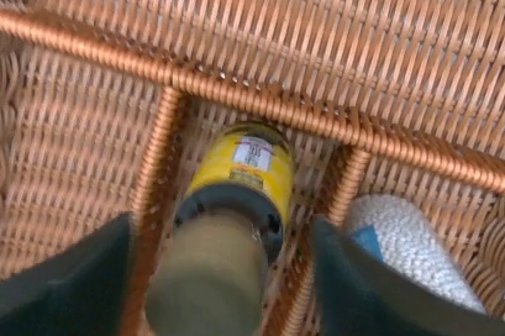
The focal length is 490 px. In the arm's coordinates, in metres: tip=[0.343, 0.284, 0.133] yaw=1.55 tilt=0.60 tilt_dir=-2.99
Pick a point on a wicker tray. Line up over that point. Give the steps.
Wicker tray: pixel (435, 40)
Spot straight below the gripper: (221, 225)
Offset right in the image ≈ 0.086 m
Offset up in the image ≈ 0.053 m
Image right, in the arm's axes = (cos(yaw), sin(yaw)) = (cos(1.55), sin(1.55)) = (0.021, 1.000)
Image up, in the arm's axes = (-sin(yaw), cos(yaw)) = (-1.000, 0.021)
Move = offset right × image right + offset up × image up = 0.086 × (0.021, 1.000) + 0.053 × (-1.000, 0.021) = (-0.051, 0.087) m
Goal = tip + move = (0.343, 0.284) + (-0.051, 0.087) = (0.292, 0.371) m
Length of the move = √((-0.051)² + 0.087²) = 0.101 m
Lined up to begin with (within 0.02 m)? 0.101 ≥ 0.02, so no
